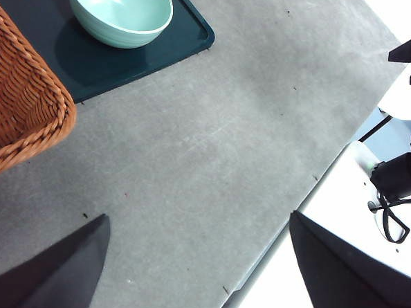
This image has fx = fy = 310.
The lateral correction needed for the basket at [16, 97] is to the left.
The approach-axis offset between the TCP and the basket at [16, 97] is 175 mm.
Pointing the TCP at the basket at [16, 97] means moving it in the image up.
